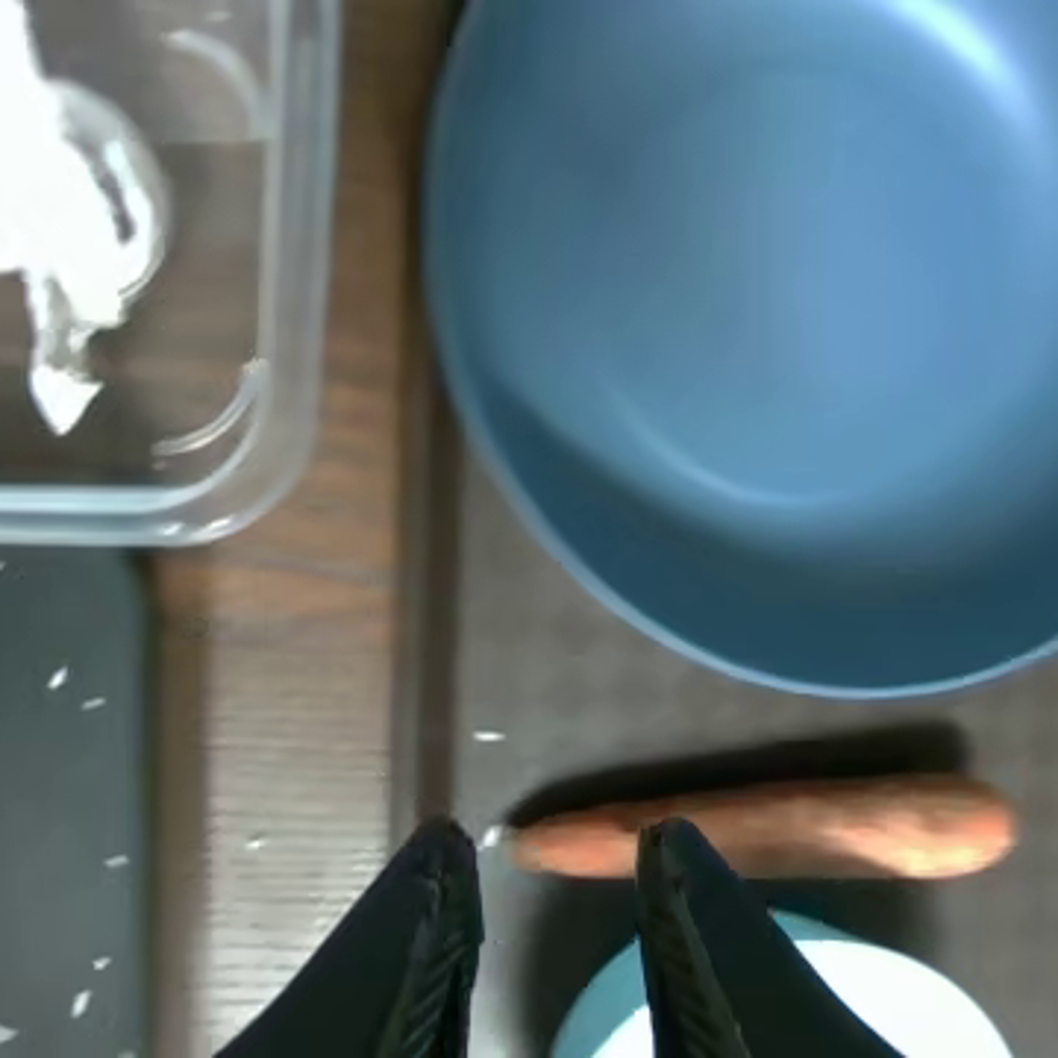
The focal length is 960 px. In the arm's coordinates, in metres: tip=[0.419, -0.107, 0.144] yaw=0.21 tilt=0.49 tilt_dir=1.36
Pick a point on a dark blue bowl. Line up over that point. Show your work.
Dark blue bowl: pixel (856, 239)
Going straight down, the gripper lands at: (418, 656)
Gap right in the image ≈ 0.116 m
Gap up in the image ≈ 0.110 m
Image right, in the arm's axes = (cos(yaw), sin(yaw)) = (cos(0.21), sin(0.21)) = (0.978, 0.208)
Image up, in the arm's axes = (-sin(yaw), cos(yaw)) = (-0.208, 0.978)
Move = gap right · image right + gap up · image up = 0.116 · (0.978, 0.208) + 0.110 · (-0.208, 0.978) = (0.091, 0.132) m
Target = tip + move = (0.419, -0.107) + (0.091, 0.132) = (0.510, 0.025) m
Distance to move = √(0.091² + 0.132²) = 0.160 m
Lined up before the move (within 0.02 m)? 0.160 ≥ 0.02, so no
